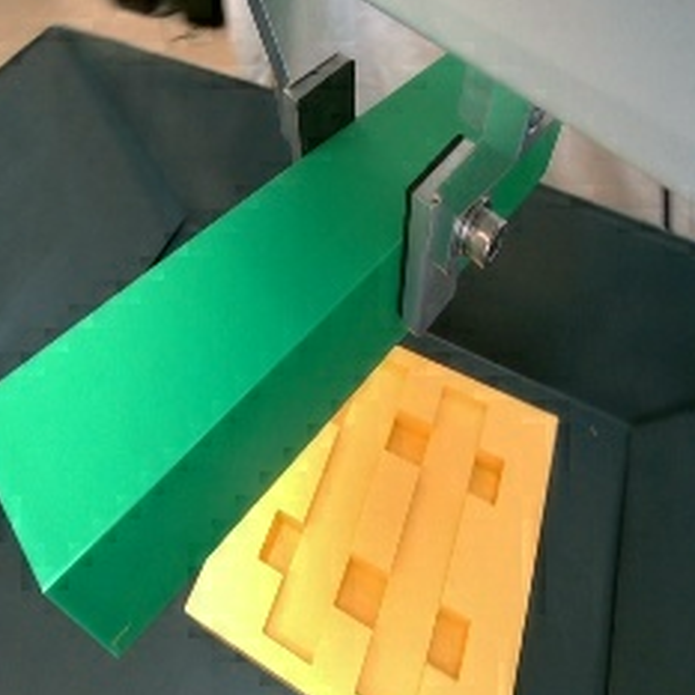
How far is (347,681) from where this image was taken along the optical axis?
31.5cm

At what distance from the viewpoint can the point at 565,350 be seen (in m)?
0.44

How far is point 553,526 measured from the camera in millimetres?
411

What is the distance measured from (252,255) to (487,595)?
0.29 metres

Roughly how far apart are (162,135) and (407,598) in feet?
1.45

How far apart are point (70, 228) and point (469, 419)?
0.44 metres

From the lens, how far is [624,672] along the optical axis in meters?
0.35

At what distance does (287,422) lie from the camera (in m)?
0.12

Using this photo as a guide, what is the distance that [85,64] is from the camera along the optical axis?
1.663 ft

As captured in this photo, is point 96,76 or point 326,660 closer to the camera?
point 326,660

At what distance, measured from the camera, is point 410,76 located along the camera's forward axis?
1.631 ft

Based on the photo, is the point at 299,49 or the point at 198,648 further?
the point at 198,648

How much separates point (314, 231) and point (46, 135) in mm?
487

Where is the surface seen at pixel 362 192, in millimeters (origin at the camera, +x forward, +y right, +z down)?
(143, 5, -36)

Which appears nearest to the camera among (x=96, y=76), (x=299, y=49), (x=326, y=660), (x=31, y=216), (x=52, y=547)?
(x=52, y=547)

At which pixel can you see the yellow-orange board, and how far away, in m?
(422, 541), 0.365 m

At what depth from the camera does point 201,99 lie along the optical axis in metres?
0.47

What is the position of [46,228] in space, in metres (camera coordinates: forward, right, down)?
(0.479, -0.313, -0.093)
